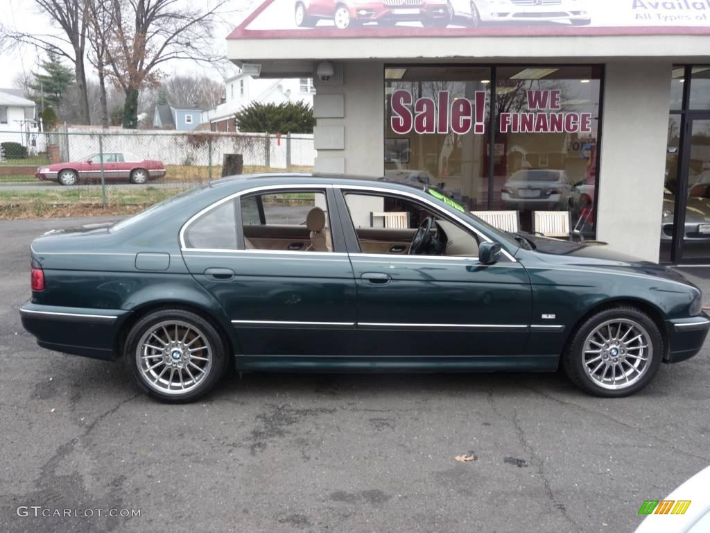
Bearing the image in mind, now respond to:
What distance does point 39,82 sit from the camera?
67.8m

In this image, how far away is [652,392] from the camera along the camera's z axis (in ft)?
16.1

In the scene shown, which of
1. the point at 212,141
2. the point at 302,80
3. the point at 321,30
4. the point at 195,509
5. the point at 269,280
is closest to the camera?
the point at 195,509

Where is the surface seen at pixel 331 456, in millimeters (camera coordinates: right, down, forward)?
(-140, 1142, 3846)

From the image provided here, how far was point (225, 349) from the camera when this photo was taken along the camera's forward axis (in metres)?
4.54

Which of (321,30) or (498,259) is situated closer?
(498,259)

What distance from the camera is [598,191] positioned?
9.62 m

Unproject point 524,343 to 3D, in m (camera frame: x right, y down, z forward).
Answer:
(1.22, 0.55, 4.58)

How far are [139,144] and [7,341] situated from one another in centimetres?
2319

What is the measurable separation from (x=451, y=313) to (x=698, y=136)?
287 inches

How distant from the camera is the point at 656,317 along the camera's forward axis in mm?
4688

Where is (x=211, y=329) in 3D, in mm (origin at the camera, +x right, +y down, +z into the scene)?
(-999, 436, 4434)

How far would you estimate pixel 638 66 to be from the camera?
920 centimetres

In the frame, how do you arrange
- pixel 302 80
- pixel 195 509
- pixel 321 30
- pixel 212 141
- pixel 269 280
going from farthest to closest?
pixel 302 80 > pixel 212 141 > pixel 321 30 > pixel 269 280 > pixel 195 509

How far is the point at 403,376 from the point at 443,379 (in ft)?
1.09

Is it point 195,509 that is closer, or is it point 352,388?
point 195,509

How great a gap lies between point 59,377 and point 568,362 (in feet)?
13.0

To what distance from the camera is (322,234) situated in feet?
16.2

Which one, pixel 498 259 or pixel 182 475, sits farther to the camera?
pixel 498 259

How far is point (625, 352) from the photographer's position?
4.67 meters

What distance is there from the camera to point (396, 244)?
5762 mm

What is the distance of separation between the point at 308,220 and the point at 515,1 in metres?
5.27

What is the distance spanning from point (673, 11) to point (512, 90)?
2286 mm
